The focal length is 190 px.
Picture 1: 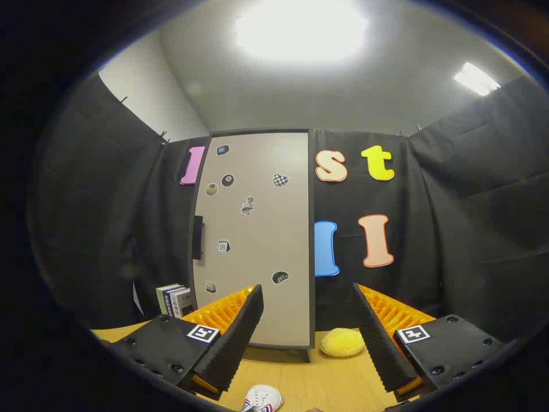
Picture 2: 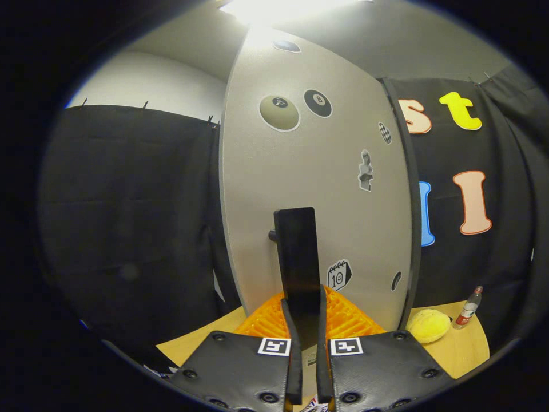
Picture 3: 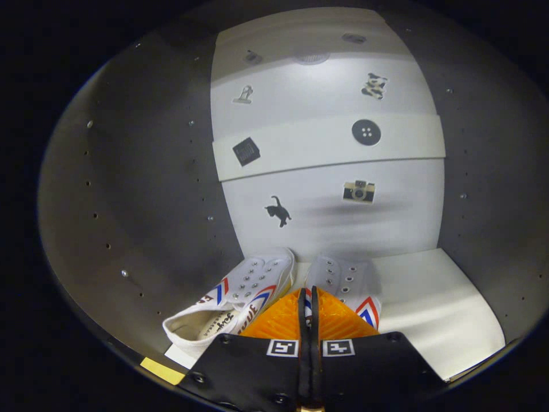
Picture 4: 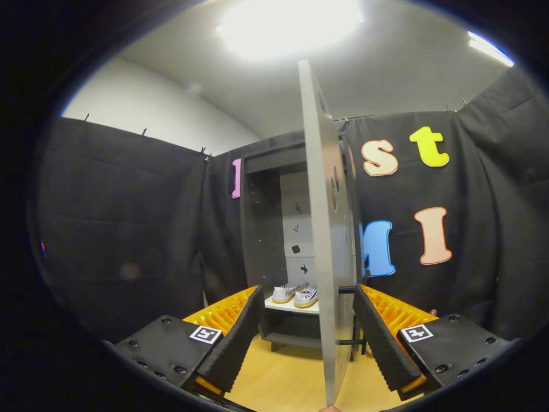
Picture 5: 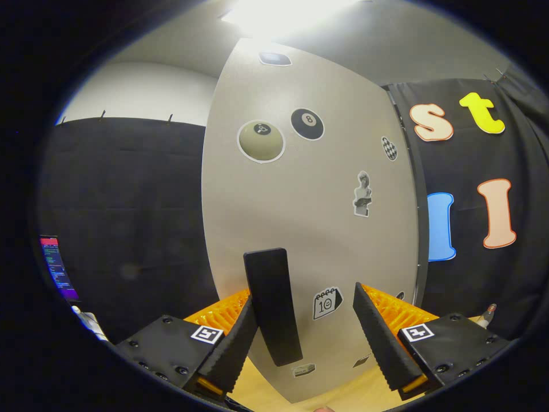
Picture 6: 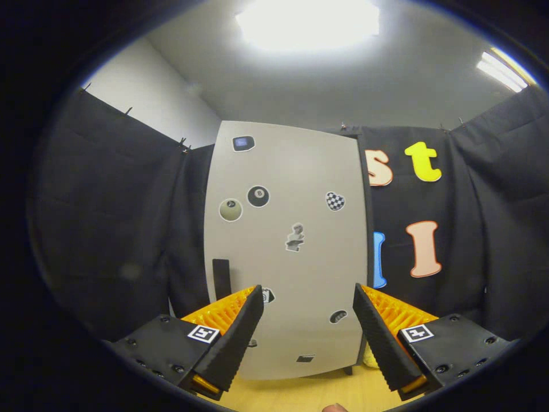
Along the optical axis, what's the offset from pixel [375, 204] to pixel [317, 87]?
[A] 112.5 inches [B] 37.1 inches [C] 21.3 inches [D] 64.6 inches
[B] 37.1 inches
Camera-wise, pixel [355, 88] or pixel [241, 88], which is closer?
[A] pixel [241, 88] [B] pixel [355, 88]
[B] pixel [355, 88]
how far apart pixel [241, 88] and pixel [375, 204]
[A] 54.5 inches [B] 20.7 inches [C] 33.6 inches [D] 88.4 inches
[D] 88.4 inches
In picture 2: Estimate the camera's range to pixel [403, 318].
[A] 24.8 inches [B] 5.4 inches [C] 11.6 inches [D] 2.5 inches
[C] 11.6 inches
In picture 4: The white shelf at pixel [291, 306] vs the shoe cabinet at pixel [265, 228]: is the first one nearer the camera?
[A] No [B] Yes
[B] Yes
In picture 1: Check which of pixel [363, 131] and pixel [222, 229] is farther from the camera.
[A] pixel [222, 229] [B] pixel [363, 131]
[B] pixel [363, 131]
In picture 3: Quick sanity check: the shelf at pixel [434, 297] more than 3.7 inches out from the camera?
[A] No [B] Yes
[B] Yes
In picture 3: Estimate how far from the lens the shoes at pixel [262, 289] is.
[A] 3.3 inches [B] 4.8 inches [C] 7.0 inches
[C] 7.0 inches
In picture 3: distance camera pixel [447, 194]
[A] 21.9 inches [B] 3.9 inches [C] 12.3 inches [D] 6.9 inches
[D] 6.9 inches
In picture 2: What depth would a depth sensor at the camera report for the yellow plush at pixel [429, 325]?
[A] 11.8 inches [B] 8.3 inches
[A] 11.8 inches
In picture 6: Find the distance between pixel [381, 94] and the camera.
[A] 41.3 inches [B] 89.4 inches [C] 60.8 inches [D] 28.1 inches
[C] 60.8 inches
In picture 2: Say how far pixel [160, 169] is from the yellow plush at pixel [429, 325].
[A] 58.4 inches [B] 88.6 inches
[A] 58.4 inches
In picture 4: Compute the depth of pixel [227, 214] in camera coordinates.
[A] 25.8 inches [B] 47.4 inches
[B] 47.4 inches
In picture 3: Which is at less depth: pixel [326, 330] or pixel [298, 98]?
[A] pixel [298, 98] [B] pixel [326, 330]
[B] pixel [326, 330]
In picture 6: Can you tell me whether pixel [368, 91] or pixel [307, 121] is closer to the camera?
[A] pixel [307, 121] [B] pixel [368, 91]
[B] pixel [368, 91]
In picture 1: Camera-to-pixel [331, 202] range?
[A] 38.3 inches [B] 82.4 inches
[A] 38.3 inches
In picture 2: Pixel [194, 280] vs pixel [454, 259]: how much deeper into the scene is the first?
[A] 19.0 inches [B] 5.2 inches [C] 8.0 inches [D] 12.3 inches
[A] 19.0 inches
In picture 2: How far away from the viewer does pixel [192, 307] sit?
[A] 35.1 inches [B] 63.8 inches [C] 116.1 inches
[A] 35.1 inches
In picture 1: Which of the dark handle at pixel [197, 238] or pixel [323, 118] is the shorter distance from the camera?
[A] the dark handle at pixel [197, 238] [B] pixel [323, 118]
[A] the dark handle at pixel [197, 238]
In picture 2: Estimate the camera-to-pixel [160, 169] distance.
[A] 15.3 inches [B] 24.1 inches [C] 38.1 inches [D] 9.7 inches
[C] 38.1 inches
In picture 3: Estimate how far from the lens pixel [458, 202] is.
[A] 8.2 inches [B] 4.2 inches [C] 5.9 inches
[C] 5.9 inches
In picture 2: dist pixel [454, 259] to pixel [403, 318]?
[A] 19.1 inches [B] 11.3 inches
[A] 19.1 inches
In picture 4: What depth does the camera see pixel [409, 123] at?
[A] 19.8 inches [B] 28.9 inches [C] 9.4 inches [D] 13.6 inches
[B] 28.9 inches
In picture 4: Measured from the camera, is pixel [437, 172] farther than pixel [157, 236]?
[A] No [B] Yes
[A] No
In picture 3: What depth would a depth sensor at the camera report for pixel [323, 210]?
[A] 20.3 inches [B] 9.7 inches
[B] 9.7 inches
